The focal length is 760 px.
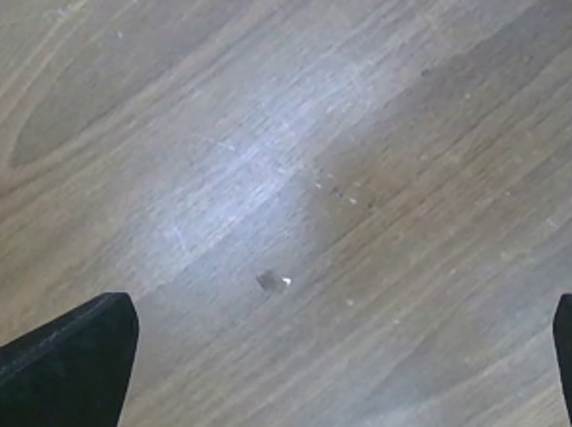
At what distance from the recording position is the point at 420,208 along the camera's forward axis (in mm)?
251

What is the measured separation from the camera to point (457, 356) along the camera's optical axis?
0.257 meters

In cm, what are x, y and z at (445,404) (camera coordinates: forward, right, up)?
(26.0, 5.6, -6.7)

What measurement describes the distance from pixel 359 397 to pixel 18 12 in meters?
0.177

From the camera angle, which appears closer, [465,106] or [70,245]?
[465,106]

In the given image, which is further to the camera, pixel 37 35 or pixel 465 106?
pixel 37 35

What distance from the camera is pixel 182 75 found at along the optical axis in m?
0.259

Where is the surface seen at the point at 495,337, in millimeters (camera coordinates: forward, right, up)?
(253, 72, -43)

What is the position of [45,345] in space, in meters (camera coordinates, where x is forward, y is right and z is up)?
(0.118, -0.036, -0.020)

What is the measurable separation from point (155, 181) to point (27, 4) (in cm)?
7.3

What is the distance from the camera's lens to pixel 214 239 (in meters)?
0.266

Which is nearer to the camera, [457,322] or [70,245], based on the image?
[457,322]

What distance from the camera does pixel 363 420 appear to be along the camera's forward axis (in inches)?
10.50

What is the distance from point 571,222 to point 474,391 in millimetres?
68

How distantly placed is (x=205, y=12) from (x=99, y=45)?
0.038 metres

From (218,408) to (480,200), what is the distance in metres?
0.120

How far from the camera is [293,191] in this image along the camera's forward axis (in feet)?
0.848

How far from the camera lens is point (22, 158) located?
10.80 inches

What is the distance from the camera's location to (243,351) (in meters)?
0.271

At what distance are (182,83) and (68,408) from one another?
0.511 feet

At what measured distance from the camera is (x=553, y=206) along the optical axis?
0.797ft
